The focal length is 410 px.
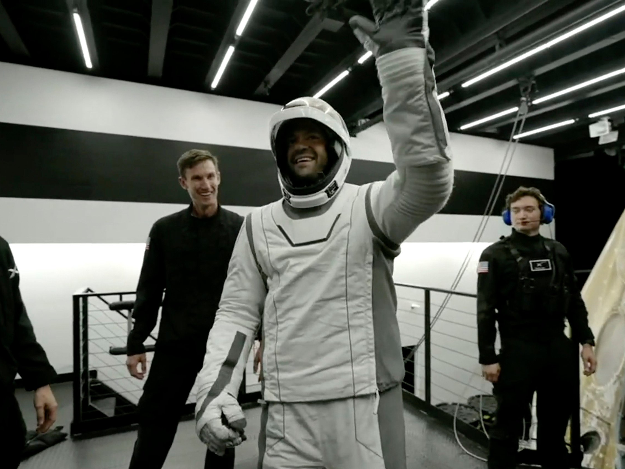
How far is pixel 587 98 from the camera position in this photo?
606 cm

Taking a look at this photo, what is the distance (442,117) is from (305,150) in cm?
46

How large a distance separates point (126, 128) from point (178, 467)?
402 centimetres

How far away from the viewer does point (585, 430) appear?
2442 millimetres

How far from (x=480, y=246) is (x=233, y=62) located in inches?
224

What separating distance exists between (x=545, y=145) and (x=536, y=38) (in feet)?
17.7

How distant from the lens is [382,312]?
113cm

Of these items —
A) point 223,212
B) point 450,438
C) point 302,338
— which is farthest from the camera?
point 450,438

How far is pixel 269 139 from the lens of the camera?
1.29 metres

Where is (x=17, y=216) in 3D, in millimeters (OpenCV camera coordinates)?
(-3247, -204, 4718)

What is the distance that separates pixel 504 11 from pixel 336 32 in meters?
1.68

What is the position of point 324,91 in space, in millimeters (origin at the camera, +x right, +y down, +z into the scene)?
(168, -1968, 5609)

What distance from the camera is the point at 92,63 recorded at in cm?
472

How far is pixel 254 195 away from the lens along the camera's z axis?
19.2 feet

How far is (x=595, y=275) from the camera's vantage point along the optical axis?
125 inches

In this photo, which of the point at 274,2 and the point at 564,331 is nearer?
the point at 564,331

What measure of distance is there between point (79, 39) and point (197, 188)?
10.5 ft

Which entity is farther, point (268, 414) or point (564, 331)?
point (564, 331)

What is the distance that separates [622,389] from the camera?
1513mm

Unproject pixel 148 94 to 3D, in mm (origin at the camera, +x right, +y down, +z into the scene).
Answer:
(-2081, -1788, 5343)

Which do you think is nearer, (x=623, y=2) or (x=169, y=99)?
(x=623, y=2)

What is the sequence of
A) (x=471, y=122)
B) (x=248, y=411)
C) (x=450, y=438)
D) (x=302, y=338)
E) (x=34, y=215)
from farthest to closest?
(x=471, y=122) > (x=34, y=215) > (x=248, y=411) > (x=450, y=438) > (x=302, y=338)

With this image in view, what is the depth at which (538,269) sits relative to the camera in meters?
2.34
